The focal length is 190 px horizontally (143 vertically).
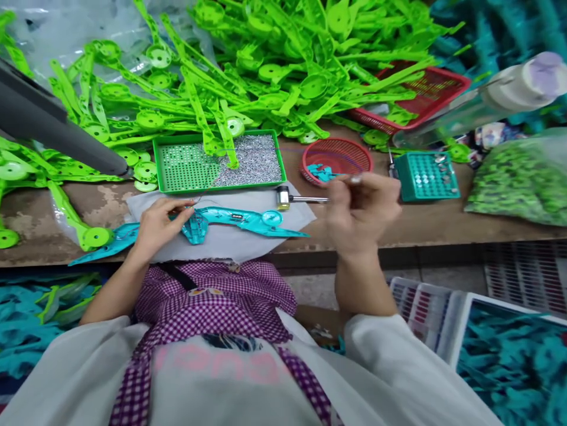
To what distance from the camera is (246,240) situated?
0.367 meters

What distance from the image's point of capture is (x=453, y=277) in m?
1.653

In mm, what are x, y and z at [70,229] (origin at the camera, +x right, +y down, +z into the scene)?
(-376, 42, 238)

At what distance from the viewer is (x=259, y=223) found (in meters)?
0.381

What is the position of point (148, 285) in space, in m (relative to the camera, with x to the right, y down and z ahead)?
(-0.285, 0.212, 0.341)

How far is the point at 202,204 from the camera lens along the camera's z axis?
13.57 inches

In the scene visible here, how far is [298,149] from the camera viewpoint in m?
0.452

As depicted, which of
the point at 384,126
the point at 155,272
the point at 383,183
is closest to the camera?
the point at 383,183

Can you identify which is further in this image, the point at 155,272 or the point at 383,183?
the point at 155,272

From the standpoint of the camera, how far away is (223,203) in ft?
1.190

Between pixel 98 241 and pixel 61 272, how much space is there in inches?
23.16

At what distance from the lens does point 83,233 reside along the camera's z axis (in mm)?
242

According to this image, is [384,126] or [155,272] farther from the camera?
[384,126]

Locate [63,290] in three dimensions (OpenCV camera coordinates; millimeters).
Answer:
(-798, 392, 481)

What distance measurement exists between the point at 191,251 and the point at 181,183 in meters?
0.183

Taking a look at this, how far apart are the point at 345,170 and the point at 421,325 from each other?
109.7cm

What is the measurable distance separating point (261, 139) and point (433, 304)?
3.929ft

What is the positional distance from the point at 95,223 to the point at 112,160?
23.3 cm

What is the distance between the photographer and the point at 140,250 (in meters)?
0.230

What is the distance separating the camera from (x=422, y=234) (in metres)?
0.538

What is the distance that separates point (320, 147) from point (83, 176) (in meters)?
0.496

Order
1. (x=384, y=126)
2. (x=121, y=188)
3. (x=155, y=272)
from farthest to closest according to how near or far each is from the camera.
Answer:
1. (x=384, y=126)
2. (x=155, y=272)
3. (x=121, y=188)
